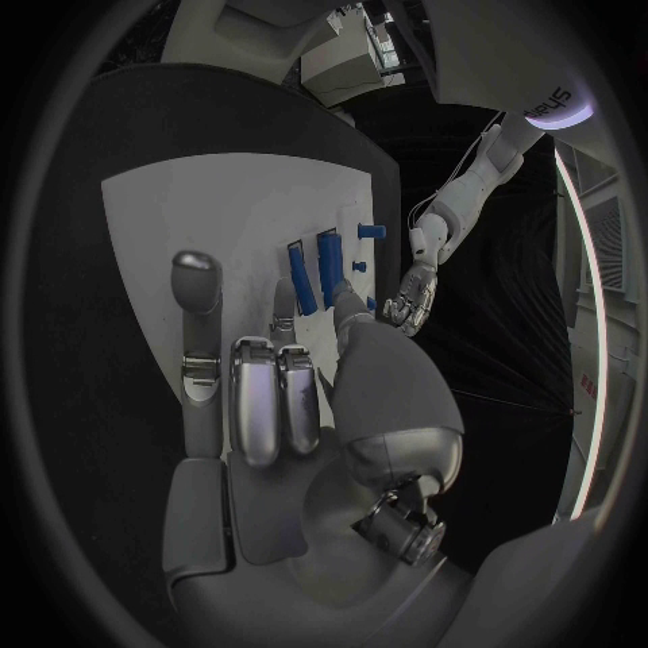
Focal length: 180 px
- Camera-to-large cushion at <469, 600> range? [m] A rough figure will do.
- This image doesn't seem to have a large cushion in it.
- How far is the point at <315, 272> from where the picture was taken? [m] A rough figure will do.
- It's about 0.17 m away.
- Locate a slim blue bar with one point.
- <301, 277>
